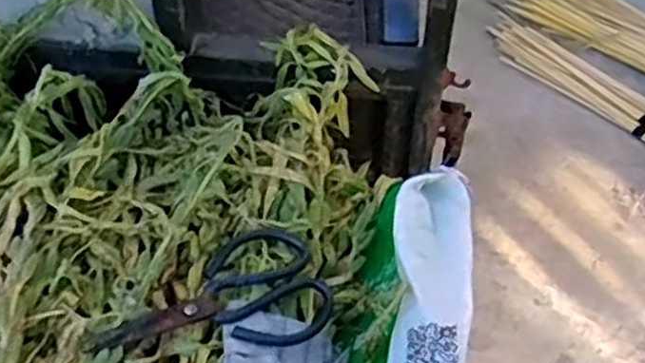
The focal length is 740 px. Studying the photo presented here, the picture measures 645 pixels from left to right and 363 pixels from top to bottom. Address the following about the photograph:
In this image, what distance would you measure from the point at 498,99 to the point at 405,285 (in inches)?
51.06

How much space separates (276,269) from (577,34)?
1531mm

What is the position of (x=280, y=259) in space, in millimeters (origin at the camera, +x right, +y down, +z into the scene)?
(-38, 71, 676)

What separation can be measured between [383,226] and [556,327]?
2.796ft

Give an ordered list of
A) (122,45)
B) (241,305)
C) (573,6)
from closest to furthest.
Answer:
(241,305), (122,45), (573,6)

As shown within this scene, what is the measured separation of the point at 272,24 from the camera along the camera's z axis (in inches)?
44.37

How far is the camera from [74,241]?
2.234ft

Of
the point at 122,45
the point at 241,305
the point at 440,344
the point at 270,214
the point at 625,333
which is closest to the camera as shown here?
the point at 440,344

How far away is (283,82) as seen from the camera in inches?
34.21

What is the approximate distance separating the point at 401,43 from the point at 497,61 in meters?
1.079

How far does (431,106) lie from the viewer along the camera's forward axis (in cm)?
88.3

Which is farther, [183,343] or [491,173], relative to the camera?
[491,173]

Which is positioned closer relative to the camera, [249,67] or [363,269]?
[363,269]

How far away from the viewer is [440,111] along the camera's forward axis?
89.8 cm

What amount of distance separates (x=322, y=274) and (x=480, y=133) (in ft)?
3.741

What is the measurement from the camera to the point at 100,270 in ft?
2.215

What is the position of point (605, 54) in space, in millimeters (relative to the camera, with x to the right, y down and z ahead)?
(740, -332, 1903)

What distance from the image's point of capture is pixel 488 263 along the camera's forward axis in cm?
155.4

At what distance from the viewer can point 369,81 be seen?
86.4 centimetres

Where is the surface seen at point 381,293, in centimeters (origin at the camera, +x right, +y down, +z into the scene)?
(5.4, 10.2, 67.8)

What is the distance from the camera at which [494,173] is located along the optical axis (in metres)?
1.712

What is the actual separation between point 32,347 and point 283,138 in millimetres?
301

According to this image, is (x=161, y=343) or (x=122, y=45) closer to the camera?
(x=161, y=343)
